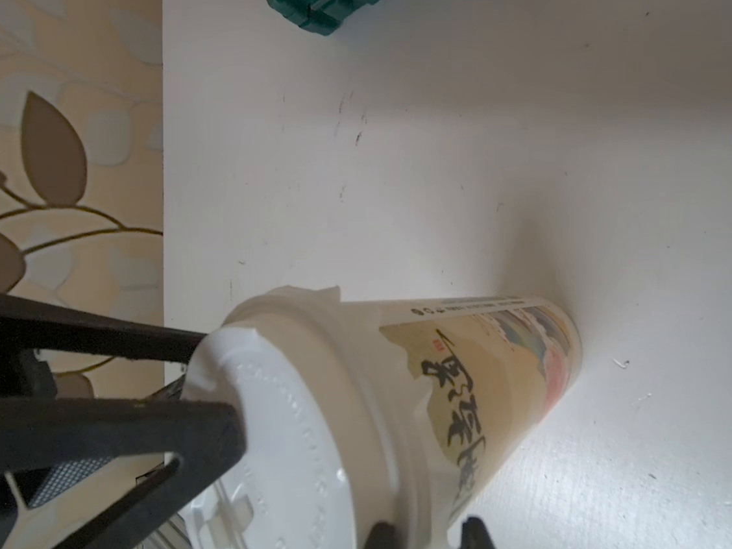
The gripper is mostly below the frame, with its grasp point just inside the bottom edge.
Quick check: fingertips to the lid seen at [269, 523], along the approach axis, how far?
0.018 metres
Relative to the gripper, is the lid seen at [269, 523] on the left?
yes
